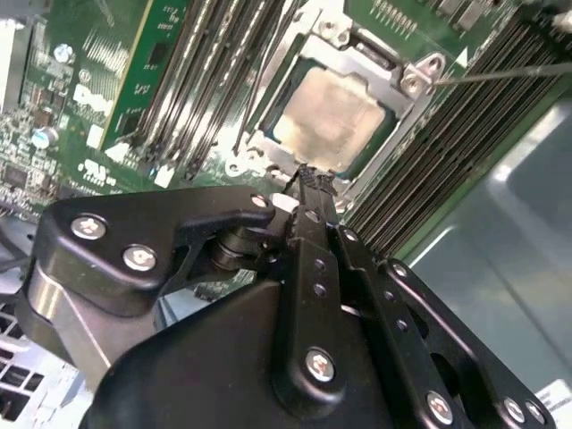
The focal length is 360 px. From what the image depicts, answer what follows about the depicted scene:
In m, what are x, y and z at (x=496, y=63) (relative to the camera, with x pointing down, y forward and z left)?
(-0.068, 0.160, -0.097)

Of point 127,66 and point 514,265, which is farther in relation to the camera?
point 514,265

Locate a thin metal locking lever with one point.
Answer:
[500,75]

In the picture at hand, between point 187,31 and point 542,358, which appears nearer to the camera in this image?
point 542,358

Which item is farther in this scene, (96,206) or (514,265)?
(514,265)

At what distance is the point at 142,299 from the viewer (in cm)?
6.7

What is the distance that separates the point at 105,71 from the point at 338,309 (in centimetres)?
15.6

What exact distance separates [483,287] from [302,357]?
0.14 metres

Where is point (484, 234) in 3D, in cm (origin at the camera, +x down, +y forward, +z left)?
(1.1, 17.6, -10.0)

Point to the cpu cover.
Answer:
[371,67]

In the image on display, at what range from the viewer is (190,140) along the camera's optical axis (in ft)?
0.59

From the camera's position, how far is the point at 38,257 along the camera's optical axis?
67 mm

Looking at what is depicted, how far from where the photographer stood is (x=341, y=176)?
0.19 m

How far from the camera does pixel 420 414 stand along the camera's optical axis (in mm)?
62

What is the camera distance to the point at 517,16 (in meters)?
0.15

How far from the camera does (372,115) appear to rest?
0.17 metres

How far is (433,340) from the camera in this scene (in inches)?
3.95

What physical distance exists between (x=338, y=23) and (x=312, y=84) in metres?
0.03

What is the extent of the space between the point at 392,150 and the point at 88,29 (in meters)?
0.15
